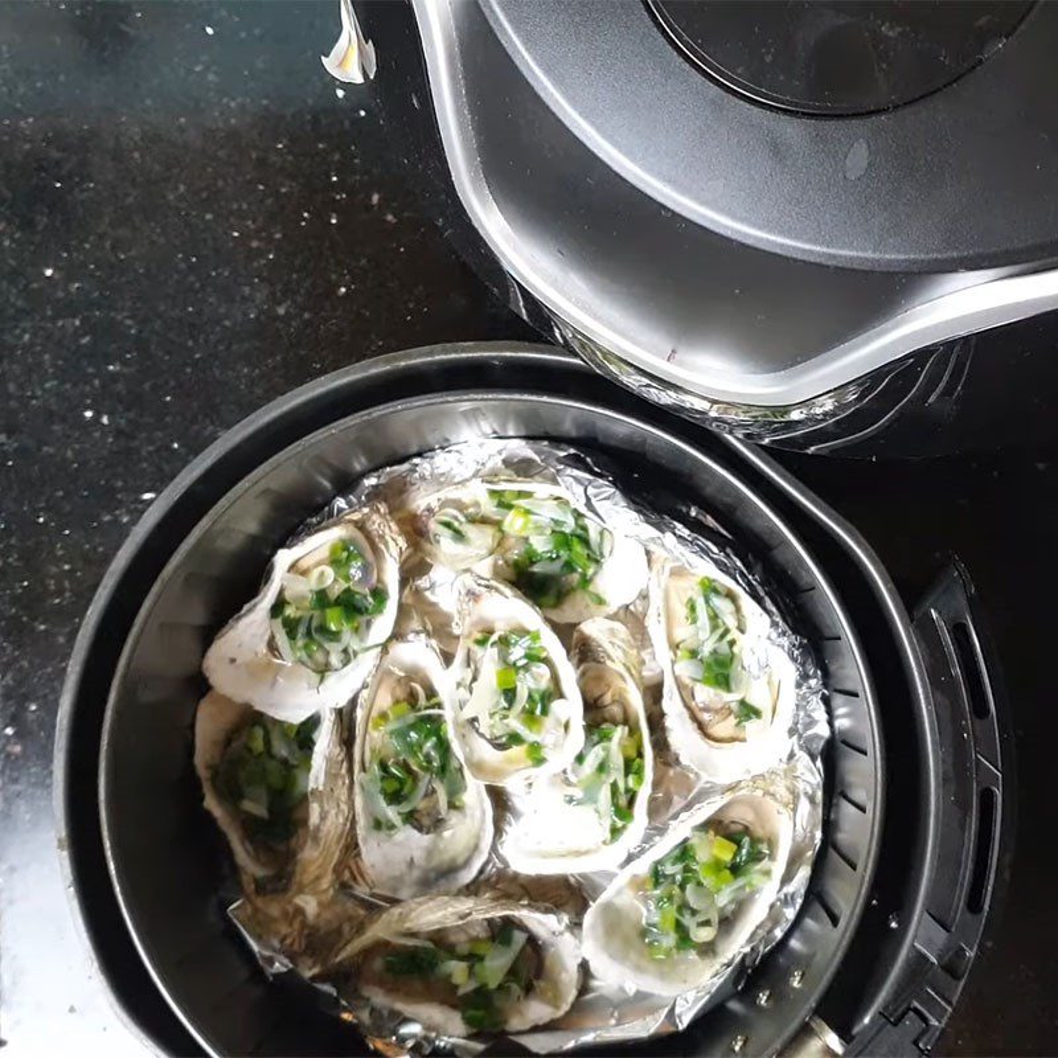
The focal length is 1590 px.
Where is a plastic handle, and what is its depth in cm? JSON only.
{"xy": [955, 819], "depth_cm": 46.2}
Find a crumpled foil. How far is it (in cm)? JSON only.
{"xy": [668, 774], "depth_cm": 51.5}
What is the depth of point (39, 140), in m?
0.541
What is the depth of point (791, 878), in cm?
48.8
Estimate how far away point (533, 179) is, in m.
0.362
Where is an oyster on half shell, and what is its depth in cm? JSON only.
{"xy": [414, 779], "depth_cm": 50.9}
